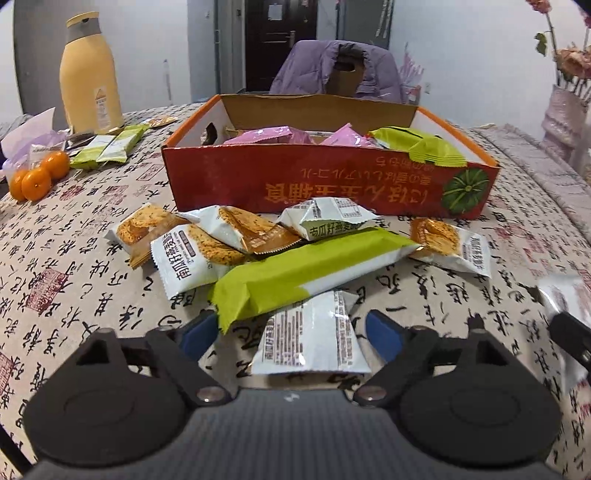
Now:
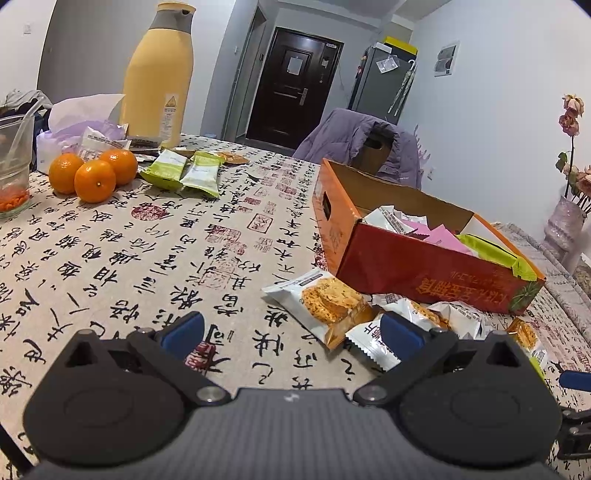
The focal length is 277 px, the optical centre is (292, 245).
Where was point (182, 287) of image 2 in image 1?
[67, 240]
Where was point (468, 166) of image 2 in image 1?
[460, 73]
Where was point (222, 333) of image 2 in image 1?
[75, 266]
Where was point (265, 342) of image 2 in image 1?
[97, 267]
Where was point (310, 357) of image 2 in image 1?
[122, 277]
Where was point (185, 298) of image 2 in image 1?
[66, 247]
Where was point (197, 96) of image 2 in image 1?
[179, 67]
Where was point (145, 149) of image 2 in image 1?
[82, 142]
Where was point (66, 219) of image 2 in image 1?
[20, 218]
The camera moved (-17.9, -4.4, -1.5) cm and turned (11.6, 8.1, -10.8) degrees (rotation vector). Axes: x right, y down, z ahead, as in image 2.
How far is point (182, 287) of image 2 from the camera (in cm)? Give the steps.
In image 1: (67, 240)
Lens distortion: too large to triangulate
Estimated depth ~ 20.1 cm
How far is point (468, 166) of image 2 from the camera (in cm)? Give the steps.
In image 1: (460, 73)
Lens distortion: too large to triangulate
Estimated depth ~ 139.3 cm
